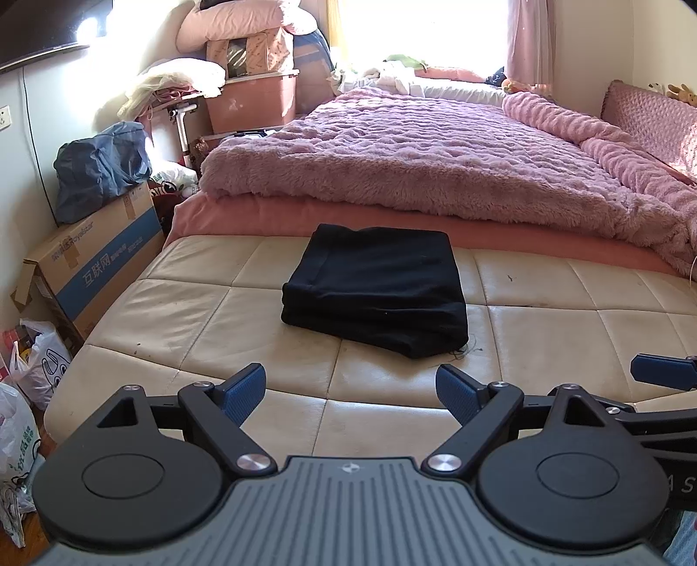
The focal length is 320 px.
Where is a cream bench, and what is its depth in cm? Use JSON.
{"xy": [174, 314], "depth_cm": 44.4}
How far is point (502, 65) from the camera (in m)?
1.841
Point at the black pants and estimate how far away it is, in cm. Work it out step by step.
Position in the image: (375, 290)
Edges: (283, 284), (463, 297)
Span in pixels = √((463 - 283)² + (297 - 284)²) = 180 px
True span ≈ 24.3 cm
Depth = focal length × true span / span in pixels = 320 × 24.3 / 180 = 43.2 cm
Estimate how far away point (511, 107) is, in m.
1.546
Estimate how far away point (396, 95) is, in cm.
183.0
